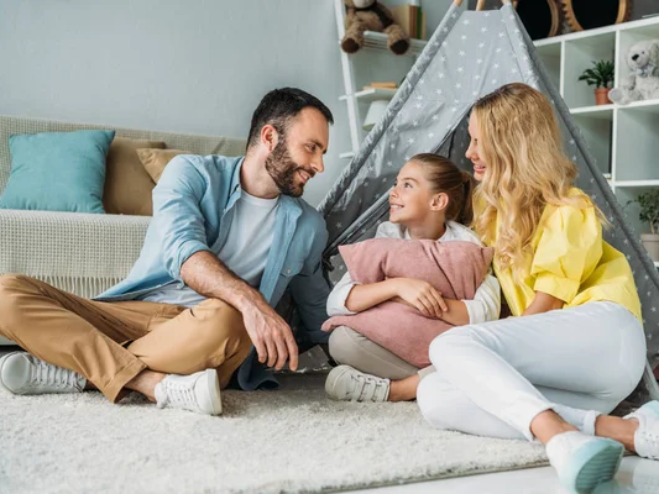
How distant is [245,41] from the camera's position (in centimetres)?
451

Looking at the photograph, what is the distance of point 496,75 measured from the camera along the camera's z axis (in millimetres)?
2286

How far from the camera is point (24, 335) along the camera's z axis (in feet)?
5.96

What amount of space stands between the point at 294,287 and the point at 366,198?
14.0 inches

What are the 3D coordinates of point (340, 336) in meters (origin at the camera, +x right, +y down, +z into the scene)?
(0.03, 0.22, 2.05)

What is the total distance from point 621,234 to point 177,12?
2820mm

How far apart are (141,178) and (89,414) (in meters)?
1.94

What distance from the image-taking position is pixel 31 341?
1815mm

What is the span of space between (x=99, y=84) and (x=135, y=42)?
290 millimetres

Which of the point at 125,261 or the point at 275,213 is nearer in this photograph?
the point at 275,213

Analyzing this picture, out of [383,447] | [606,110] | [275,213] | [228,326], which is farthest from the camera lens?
[606,110]

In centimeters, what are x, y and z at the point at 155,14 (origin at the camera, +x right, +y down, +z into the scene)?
(-87, -116, 420)

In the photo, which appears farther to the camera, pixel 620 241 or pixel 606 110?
pixel 606 110

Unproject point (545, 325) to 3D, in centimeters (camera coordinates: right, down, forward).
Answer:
(42, 15, 163)

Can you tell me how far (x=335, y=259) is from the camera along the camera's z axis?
2447mm

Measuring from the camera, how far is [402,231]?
2.17m

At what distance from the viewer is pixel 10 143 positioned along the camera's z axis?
342cm

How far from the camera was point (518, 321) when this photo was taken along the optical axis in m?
1.64

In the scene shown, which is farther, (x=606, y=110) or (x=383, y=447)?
(x=606, y=110)

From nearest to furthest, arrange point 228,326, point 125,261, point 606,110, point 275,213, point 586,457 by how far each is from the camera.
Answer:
point 586,457
point 228,326
point 275,213
point 125,261
point 606,110

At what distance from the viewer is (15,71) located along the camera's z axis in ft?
12.5

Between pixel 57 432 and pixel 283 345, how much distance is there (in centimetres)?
45

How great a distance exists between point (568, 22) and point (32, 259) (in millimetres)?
2951
